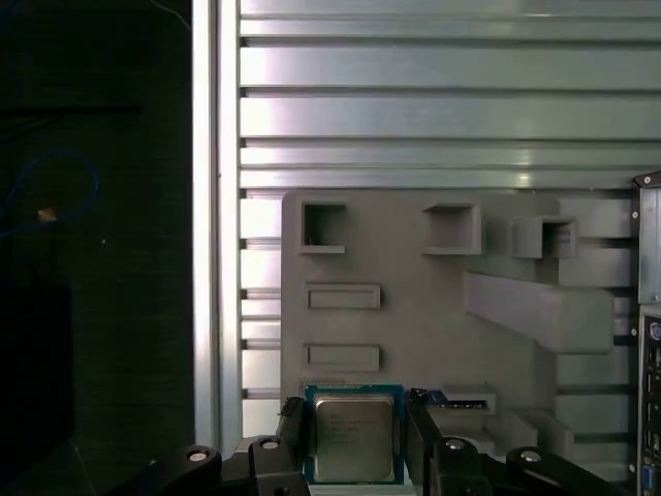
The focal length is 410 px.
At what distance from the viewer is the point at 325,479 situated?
150 millimetres

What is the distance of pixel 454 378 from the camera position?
0.32 metres

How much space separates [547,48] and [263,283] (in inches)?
11.62

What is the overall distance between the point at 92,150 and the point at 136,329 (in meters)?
0.53

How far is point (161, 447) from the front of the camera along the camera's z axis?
1.19 m

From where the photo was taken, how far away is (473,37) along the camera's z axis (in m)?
0.32

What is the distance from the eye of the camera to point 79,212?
3.855ft

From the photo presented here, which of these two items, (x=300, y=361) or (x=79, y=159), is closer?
(x=300, y=361)

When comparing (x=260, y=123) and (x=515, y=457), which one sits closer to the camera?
(x=515, y=457)

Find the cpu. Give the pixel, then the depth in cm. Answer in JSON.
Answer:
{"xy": [353, 435], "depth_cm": 15.0}

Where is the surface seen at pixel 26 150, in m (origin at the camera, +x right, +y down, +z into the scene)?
(-0.876, -0.299, 1.170)

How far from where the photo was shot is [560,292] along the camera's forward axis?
183mm

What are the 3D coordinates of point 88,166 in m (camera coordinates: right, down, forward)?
(-0.696, -0.251, 1.173)

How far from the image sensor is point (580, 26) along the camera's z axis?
0.32 meters

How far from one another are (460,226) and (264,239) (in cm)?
15.1

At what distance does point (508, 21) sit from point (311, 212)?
22.0 centimetres

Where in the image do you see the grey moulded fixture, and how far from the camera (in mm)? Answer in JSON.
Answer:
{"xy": [435, 309], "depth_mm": 320}

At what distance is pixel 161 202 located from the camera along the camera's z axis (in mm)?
1172

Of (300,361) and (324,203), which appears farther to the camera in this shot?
(300,361)
